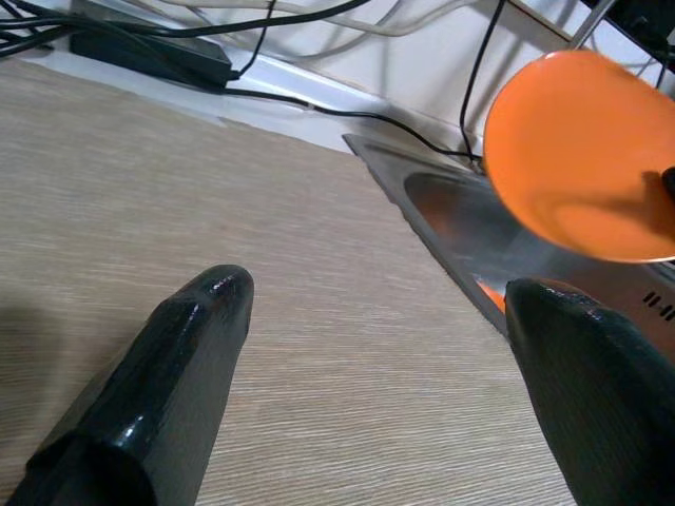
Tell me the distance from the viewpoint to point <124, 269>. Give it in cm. 17.9
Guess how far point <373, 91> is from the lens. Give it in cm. 55.1
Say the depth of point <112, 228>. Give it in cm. 19.6
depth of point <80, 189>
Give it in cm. 21.1
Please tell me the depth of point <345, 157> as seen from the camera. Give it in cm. 42.4
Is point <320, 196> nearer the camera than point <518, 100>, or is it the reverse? point <320, 196>
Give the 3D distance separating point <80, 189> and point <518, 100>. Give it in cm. 36.3
